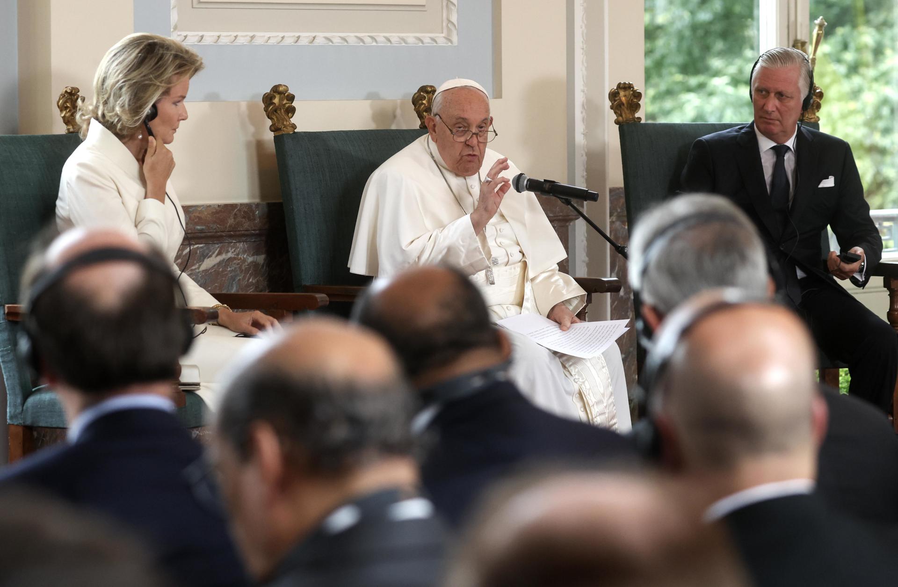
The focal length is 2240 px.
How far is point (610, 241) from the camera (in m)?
8.55
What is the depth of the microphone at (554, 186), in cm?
809.4
